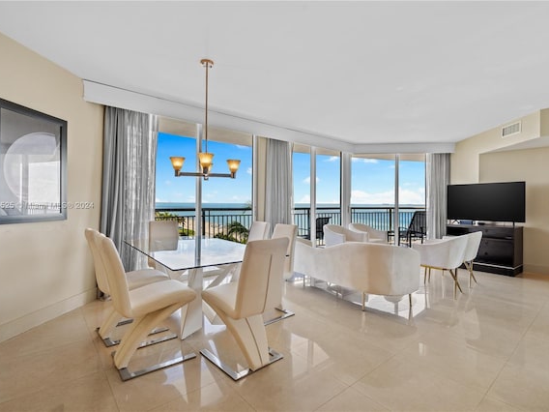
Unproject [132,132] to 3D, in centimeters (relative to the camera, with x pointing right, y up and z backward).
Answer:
(-188, 97, -397)

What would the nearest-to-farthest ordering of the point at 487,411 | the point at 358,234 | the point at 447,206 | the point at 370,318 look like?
1. the point at 487,411
2. the point at 370,318
3. the point at 358,234
4. the point at 447,206

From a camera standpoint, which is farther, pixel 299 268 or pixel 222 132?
pixel 222 132

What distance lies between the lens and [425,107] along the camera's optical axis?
4306 millimetres

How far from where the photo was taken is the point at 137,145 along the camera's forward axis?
4004mm

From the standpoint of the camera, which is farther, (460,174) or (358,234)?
(460,174)

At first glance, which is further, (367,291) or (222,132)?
(222,132)

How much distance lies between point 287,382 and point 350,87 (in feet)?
10.5

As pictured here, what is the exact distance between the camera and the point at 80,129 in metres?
3.46

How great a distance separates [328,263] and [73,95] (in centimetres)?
354

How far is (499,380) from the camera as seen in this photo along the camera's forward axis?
6.74 feet

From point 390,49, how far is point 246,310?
2.57 meters

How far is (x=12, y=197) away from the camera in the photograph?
106 inches

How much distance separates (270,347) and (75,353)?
5.18 ft

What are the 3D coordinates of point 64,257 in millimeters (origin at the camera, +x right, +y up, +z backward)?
(-2315, -569, -3298)

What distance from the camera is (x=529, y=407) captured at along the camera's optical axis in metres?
1.78

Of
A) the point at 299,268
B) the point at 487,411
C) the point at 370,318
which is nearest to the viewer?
the point at 487,411

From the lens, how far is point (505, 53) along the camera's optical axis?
8.95ft

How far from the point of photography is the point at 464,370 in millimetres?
2174

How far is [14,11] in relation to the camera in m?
2.25

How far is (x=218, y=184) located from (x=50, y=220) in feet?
9.70

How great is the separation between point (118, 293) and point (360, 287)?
7.92ft

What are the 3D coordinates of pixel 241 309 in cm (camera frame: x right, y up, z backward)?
(-23, -71, -203)
